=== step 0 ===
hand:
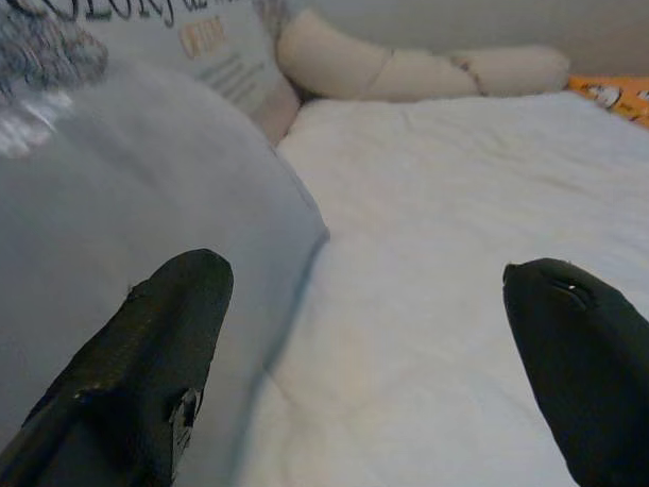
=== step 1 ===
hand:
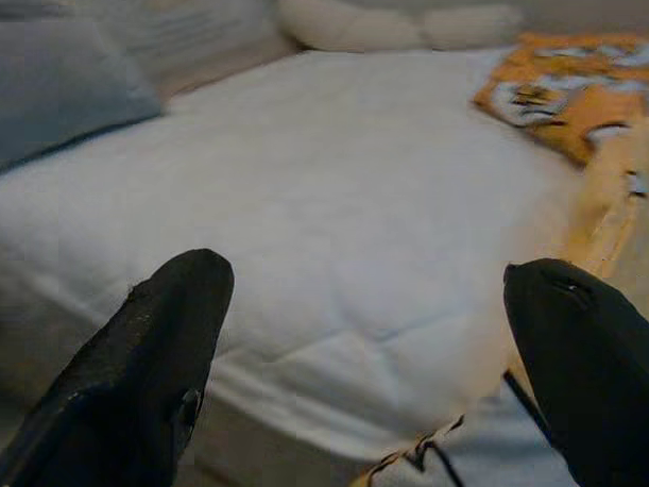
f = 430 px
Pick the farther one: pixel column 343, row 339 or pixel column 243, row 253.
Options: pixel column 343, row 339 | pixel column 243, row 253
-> pixel column 243, row 253
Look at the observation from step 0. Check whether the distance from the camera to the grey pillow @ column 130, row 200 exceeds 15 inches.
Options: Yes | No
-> No
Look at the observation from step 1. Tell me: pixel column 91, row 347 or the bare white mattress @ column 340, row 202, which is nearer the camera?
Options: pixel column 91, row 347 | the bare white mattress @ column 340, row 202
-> pixel column 91, row 347
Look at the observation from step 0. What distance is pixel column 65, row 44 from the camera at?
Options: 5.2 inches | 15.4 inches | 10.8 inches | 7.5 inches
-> 15.4 inches
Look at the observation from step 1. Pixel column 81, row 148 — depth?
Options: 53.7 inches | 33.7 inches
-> 33.7 inches
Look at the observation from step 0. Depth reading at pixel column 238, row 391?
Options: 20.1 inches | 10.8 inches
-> 10.8 inches
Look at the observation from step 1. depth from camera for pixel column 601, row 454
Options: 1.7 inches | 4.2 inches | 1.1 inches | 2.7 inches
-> 2.7 inches
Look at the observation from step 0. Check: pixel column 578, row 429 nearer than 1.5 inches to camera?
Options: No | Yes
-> No
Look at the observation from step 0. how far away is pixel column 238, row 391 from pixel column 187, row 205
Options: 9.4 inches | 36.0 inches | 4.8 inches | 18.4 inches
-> 4.8 inches
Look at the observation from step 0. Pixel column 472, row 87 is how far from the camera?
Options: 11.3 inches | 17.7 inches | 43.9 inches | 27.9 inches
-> 43.9 inches
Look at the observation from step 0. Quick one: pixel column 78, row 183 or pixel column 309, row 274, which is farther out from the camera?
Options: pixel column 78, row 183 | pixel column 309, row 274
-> pixel column 309, row 274
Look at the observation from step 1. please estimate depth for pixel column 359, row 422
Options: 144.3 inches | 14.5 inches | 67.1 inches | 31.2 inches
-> 14.5 inches
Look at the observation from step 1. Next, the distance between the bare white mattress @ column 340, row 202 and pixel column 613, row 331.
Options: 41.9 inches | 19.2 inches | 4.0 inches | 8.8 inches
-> 19.2 inches
